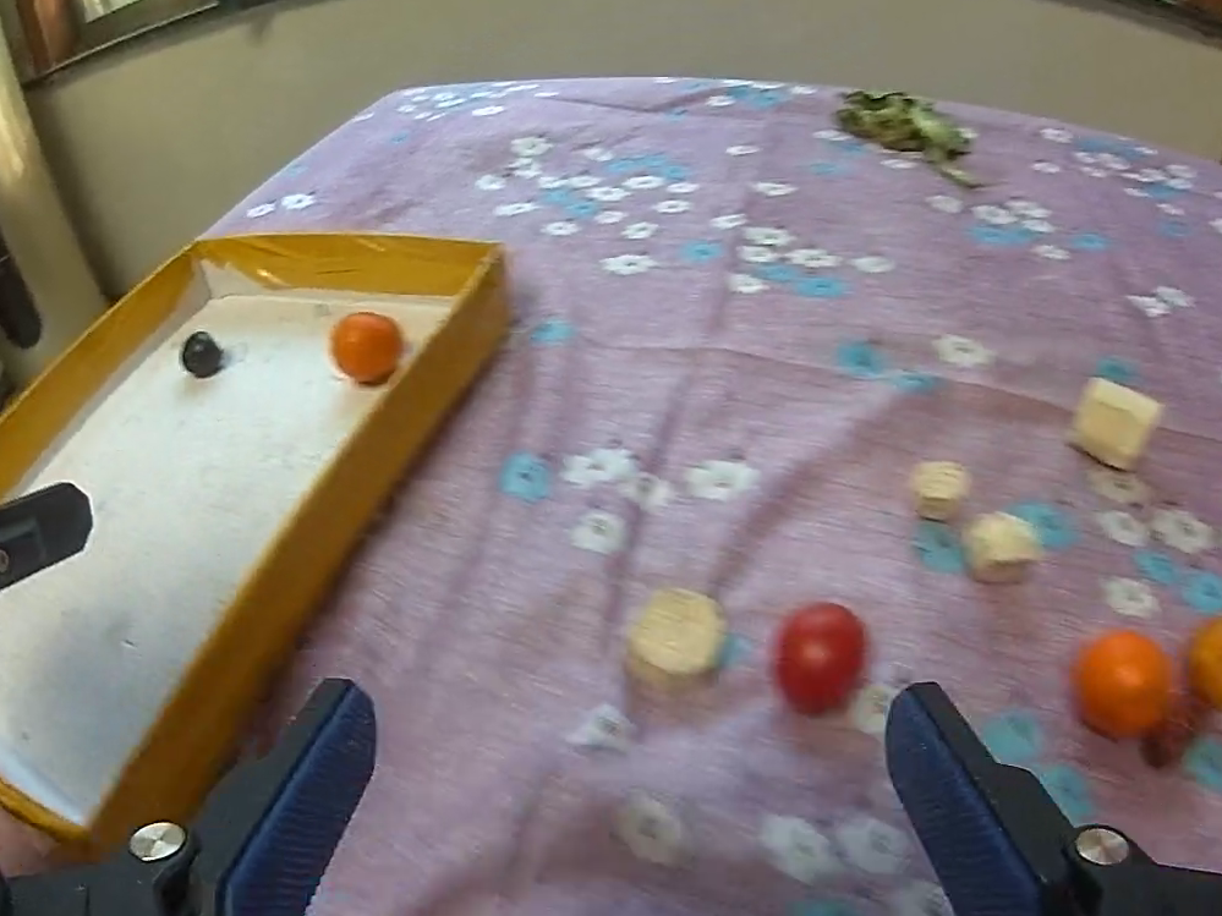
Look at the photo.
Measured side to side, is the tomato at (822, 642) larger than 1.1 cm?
yep

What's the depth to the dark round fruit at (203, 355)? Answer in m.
0.358

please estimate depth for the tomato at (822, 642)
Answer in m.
0.208

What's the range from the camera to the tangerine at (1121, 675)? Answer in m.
0.183

